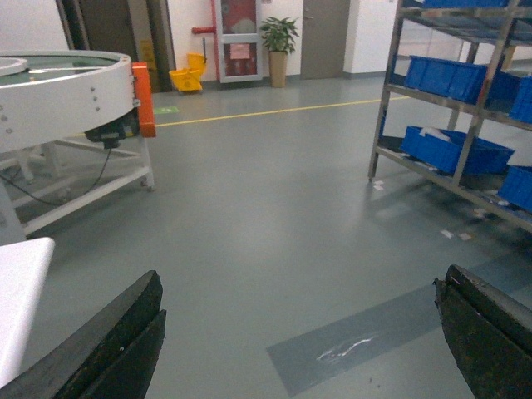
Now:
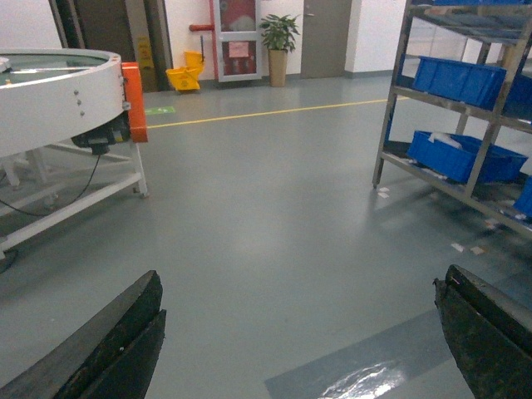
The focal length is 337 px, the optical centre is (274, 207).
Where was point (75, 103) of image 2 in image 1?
[91, 99]
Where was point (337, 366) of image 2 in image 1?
[332, 336]
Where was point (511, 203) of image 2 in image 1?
[495, 191]
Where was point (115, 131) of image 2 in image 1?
[125, 127]
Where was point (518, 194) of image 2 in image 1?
[501, 183]
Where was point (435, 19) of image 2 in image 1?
[425, 21]
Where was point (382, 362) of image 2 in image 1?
[374, 332]
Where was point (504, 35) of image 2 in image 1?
[488, 35]
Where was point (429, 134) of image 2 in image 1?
[420, 129]
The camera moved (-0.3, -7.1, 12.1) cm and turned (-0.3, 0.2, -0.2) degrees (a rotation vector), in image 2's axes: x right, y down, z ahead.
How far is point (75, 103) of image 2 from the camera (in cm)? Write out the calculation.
Match in image 1: (91, 99)
Lens distortion: small
With the camera's turn undone = (91, 99) rotated by (0.3, -0.2, 0.2) degrees = (90, 96)
Disparity in x = 90 - 75 = 15 px
Pixels from centre = 90 - 274 = -184 px
Depth = (focal length * move right - pixels from centre * move ahead) / disparity = (337 * (-0.3) - (-184) * 12.1) / 15 = (-101.1 - (-2226.4)) / 15 = 2125.3 / 15 = 141.7 cm
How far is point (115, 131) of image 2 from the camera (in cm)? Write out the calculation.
Match in image 1: (125, 127)
Lens distortion: small
With the camera's turn undone = (125, 127) rotated by (0.3, -0.2, 0.2) degrees = (124, 124)
Disparity in x = 124 - 115 = 9 px, too small to triangulate
Depth by eye ~ 179.6 cm
